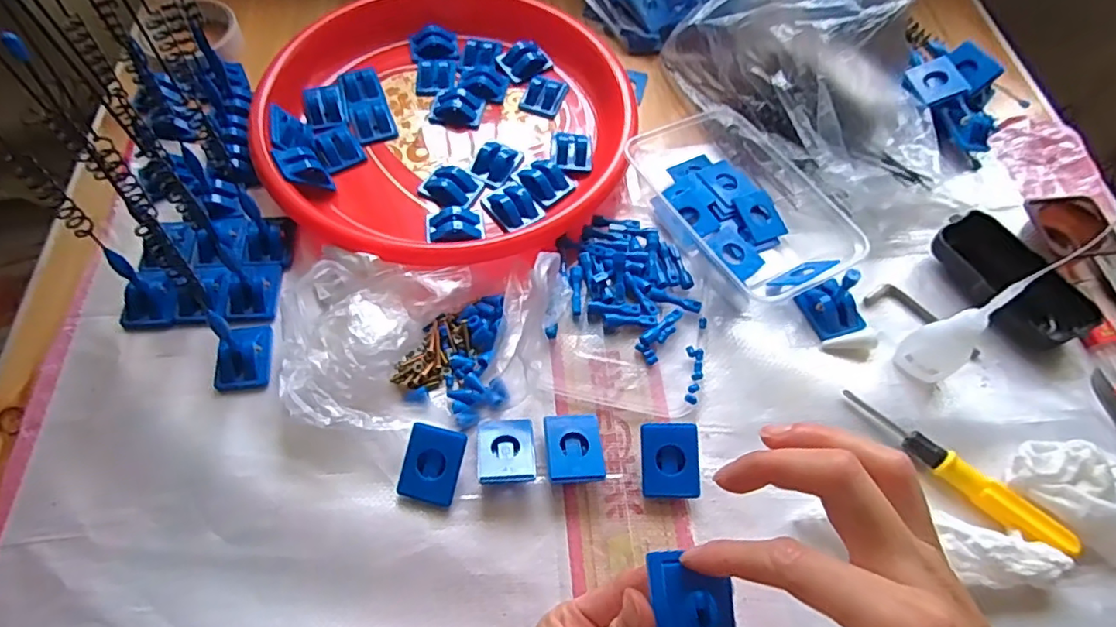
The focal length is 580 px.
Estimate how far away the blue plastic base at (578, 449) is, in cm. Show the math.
Edge pixels: (574, 414), (574, 483)
Real span across the view ~ 4.2 cm
Span in the image = 483 - 414 = 69 px
Depth = focal length * real span / span in the image = 580 * 4.2 / 69 = 35.3 cm
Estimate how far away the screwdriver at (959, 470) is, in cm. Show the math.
Edge pixels: (842, 395), (1081, 554)
Real span across the view ~ 17.4 cm
Span in the image = sqrt((1081 - 842)**2 + (554 - 395)**2) = 287 px
Depth = focal length * real span / span in the image = 580 * 17.4 / 287 = 35.2 cm
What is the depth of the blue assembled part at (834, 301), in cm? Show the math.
Edge pixels: (796, 305), (860, 275)
Real span across the view ~ 4.9 cm
Span in the image = sqrt((860 - 796)**2 + (305 - 275)**2) = 71 px
Depth = focal length * real span / span in the image = 580 * 4.9 / 71 = 40.0 cm
